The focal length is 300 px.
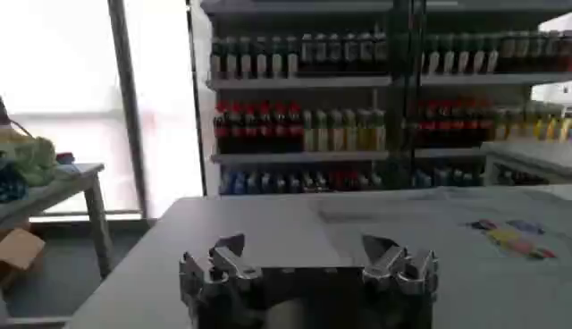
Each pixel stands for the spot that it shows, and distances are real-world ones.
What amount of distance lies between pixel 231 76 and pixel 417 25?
0.854m

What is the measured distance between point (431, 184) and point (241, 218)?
123.1cm

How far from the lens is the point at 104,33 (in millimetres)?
1884

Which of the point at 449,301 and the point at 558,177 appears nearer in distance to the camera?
the point at 449,301

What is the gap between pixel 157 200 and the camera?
2.138m

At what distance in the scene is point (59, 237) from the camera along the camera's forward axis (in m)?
2.107

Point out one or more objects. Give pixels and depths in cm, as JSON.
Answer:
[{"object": "shirt", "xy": [446, 219], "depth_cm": 58.9}]

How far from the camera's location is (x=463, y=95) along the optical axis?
1.754 m

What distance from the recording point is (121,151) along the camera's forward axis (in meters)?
2.060

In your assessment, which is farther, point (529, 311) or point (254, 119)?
point (254, 119)

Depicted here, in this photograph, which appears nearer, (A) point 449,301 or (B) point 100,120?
(A) point 449,301

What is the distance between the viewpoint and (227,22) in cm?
153.6

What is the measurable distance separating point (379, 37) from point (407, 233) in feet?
3.882

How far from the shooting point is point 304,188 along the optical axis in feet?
4.965

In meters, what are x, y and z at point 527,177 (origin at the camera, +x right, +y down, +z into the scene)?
(1.279, 0.048, 1.552)

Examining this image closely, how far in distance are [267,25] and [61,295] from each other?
1.764 m

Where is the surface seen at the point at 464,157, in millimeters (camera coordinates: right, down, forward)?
(1008, -60, 1666)

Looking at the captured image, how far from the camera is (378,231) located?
54.6cm
